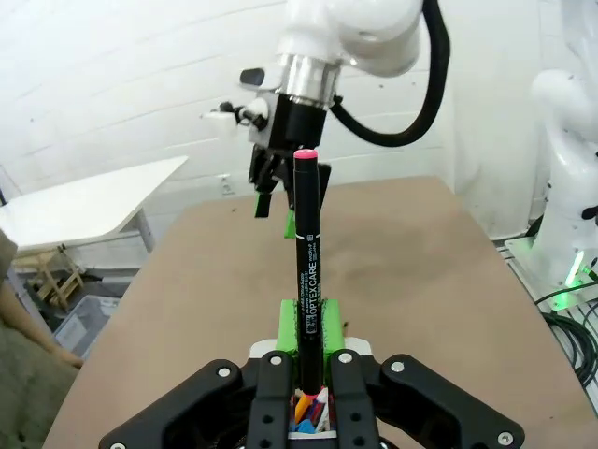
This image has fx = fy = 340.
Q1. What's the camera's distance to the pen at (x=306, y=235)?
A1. 11.8 centimeters, roughly.

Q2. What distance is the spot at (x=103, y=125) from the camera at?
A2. Somewhere near 146.1 centimeters.

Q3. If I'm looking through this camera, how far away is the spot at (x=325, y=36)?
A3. I'd say 31.9 centimeters.

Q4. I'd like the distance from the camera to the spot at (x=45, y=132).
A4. Its depth is about 147.8 centimeters.

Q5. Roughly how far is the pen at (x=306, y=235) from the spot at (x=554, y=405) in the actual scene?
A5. Around 31.0 centimeters.

